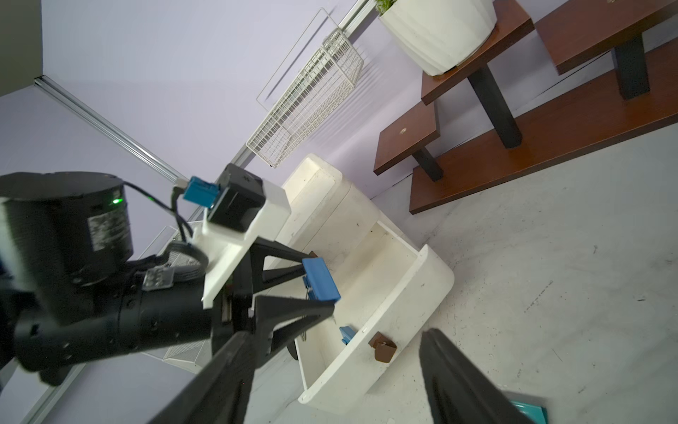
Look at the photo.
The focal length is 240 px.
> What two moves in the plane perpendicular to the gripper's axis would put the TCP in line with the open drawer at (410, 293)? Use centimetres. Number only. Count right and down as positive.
(+9.9, +14.9)
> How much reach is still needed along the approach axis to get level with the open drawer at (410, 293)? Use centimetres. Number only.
17.5
